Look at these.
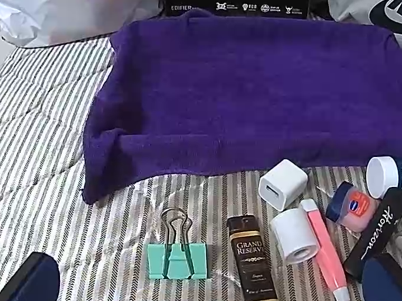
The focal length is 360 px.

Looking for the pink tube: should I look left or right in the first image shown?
right

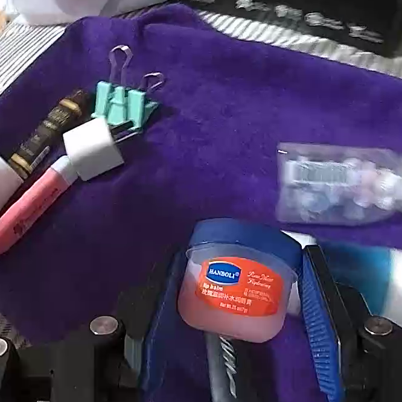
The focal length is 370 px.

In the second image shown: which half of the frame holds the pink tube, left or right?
left

